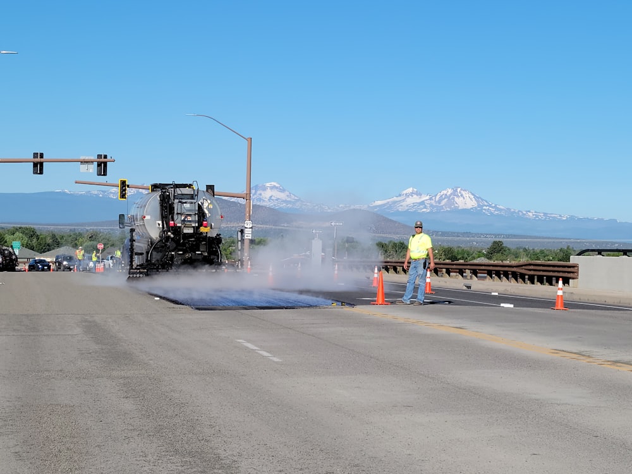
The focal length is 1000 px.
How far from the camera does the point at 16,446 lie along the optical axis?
7.39m

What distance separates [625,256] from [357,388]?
2397cm

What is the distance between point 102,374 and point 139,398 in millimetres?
1885

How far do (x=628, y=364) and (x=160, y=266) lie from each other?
26.2m

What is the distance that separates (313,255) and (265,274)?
7.95m

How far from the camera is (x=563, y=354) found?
13516 mm

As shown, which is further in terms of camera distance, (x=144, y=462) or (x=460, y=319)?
(x=460, y=319)

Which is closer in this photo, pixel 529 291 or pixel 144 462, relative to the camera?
pixel 144 462

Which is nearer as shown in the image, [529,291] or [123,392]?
[123,392]

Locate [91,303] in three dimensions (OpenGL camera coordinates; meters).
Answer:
(-5.65, -1.67, -25.16)

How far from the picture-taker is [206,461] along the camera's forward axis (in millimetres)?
6930

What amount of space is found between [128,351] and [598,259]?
22.8 metres

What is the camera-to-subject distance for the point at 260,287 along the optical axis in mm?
34125

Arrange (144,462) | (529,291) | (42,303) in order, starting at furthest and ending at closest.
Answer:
(529,291) → (42,303) → (144,462)

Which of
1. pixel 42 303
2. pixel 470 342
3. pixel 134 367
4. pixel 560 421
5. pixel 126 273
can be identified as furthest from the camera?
pixel 126 273

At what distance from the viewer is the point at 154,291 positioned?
31.9m

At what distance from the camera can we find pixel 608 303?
90.7 feet

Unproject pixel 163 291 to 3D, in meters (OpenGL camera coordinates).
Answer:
(-4.80, -1.72, -31.38)

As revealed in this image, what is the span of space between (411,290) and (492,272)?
19.7 metres

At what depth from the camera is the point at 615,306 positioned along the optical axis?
26.2 m

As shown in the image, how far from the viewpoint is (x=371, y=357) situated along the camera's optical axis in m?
13.2

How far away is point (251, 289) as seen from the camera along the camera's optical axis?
3250 cm

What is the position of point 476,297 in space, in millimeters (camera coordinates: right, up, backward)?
(4778, -1800, -29750)
